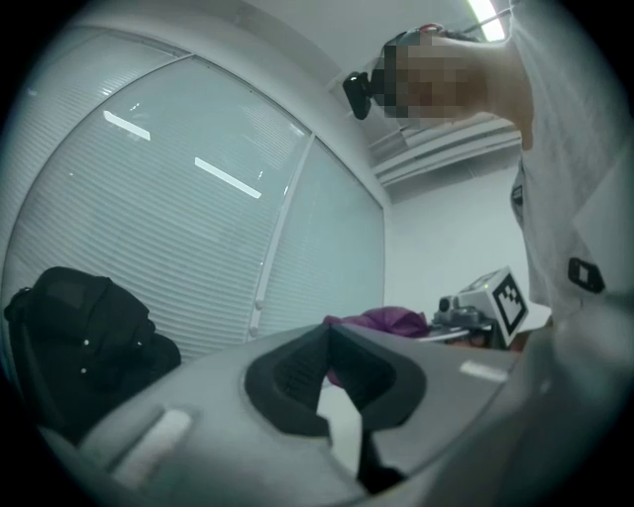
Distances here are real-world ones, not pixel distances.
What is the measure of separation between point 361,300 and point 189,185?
46.03 inches

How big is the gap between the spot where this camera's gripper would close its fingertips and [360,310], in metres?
1.01

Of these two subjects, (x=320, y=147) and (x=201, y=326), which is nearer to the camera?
(x=201, y=326)

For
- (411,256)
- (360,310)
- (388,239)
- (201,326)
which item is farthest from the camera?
(388,239)

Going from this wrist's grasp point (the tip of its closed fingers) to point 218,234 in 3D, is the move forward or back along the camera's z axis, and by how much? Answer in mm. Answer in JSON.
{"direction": "forward", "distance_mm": 390}

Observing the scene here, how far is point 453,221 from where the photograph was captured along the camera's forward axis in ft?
4.00

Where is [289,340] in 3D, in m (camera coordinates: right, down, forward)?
(-0.020, 0.054, 0.081)

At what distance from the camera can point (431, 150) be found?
3.825 feet

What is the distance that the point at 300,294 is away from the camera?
2.339 feet

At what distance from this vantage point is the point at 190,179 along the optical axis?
0.43 meters

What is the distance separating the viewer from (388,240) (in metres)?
1.52

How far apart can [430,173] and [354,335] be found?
2328mm

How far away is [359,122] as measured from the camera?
160.2 centimetres

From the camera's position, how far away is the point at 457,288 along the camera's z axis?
0.98 meters

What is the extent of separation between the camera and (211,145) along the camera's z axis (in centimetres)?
49.3

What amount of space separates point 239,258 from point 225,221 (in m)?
0.16

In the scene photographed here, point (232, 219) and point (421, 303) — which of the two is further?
point (421, 303)

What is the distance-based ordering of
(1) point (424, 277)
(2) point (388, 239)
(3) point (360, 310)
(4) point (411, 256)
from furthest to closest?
(2) point (388, 239) → (4) point (411, 256) → (1) point (424, 277) → (3) point (360, 310)

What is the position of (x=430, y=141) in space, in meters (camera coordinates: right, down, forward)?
(1.106, -1.129, 1.129)

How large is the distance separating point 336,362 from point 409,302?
4.540 ft

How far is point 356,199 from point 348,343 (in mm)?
1291

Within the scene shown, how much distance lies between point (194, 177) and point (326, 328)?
701 millimetres

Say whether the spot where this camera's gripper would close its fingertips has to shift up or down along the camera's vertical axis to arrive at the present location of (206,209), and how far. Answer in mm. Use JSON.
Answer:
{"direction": "up", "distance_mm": 210}

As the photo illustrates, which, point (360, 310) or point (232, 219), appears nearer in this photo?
point (232, 219)

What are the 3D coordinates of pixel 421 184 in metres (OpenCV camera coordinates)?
(1.277, -0.856, 1.638)

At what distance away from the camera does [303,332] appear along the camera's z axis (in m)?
0.10

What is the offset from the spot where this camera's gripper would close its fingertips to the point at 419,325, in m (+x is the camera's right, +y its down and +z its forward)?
(0.091, 0.023, 0.018)
